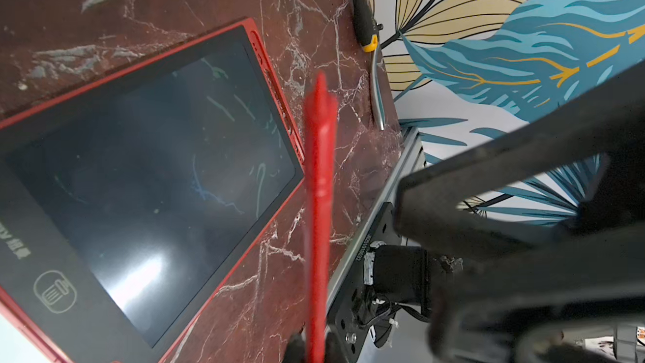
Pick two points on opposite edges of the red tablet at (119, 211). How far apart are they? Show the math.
True size ≈ 14.7 cm
Edge pixels: (70, 92), (175, 343)
Size in the image = √((175 - 70)² + (343 - 92)²) = 272 px
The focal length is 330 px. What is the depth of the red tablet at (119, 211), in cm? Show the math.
Depth = focal length · true size / size in the image = 330 · 14.7 / 272 = 17.8 cm
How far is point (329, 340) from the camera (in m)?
0.089
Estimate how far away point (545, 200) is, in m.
0.592
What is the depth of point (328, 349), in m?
0.084
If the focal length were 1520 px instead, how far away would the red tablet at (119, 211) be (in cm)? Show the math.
Depth = focal length · true size / size in the image = 1520 · 14.7 / 272 = 82.1 cm
